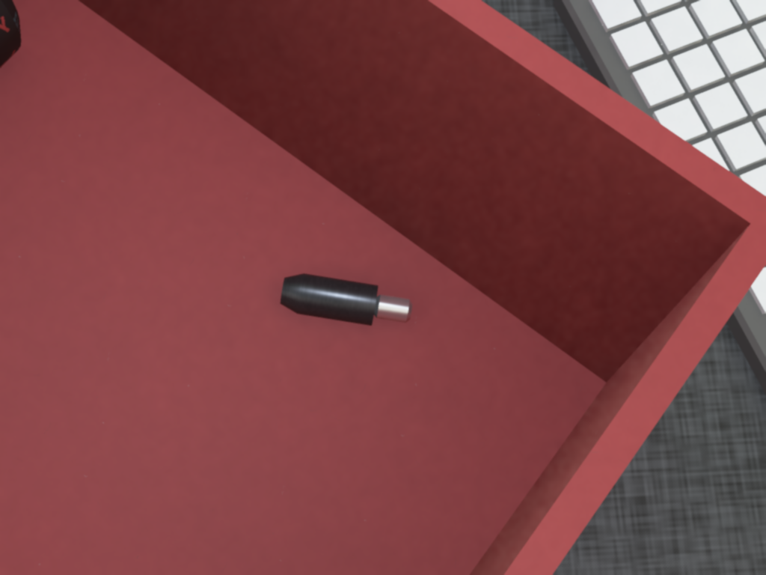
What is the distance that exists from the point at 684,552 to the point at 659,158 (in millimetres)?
195

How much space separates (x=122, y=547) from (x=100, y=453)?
0.117ft

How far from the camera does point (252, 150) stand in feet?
1.768

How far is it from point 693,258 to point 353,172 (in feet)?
0.522

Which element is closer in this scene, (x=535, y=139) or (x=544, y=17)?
(x=535, y=139)

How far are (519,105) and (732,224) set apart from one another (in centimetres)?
7.0

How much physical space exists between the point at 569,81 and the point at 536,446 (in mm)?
181

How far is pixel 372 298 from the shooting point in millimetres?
506

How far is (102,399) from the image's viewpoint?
0.502 meters

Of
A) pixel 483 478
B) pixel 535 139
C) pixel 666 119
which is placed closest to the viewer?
pixel 535 139

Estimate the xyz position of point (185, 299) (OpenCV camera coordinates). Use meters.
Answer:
(-0.076, 0.004, 0.517)

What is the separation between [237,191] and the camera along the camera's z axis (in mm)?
533

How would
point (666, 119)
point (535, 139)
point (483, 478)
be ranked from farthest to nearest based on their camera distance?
1. point (666, 119)
2. point (483, 478)
3. point (535, 139)

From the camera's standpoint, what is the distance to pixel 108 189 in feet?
1.736

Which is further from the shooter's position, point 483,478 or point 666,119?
point 666,119

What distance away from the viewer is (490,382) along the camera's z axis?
51.5 centimetres

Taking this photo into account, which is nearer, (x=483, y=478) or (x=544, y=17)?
(x=483, y=478)

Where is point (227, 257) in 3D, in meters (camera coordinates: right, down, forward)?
(-0.061, -0.012, 0.524)

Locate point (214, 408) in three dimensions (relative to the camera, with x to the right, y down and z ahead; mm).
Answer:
(-63, 45, 504)

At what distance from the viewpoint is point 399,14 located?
1.288 feet

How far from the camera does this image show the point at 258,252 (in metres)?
0.525

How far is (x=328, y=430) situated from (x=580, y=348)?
100mm

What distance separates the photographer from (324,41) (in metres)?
0.439
